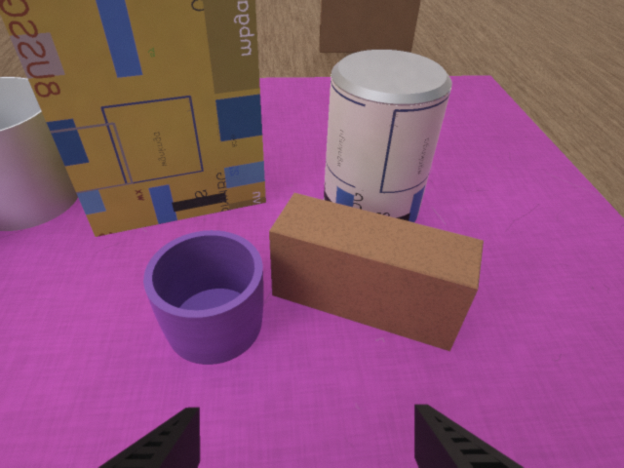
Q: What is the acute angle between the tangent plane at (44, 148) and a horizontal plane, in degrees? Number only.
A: 87
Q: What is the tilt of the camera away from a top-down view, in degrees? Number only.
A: 47
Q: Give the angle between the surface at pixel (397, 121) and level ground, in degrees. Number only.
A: 90
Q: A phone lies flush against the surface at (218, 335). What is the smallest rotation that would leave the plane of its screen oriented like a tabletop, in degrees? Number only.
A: 88
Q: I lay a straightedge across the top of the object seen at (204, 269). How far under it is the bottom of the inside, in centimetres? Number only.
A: 4.4
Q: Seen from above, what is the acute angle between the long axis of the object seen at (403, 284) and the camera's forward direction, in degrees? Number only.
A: 72
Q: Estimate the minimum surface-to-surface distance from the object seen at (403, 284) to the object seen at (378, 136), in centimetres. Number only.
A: 3.5
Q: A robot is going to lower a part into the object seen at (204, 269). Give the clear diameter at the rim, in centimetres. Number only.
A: 5.2
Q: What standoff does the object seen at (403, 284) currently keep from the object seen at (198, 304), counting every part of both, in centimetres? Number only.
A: 0.8
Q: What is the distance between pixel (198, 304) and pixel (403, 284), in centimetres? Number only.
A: 12.4
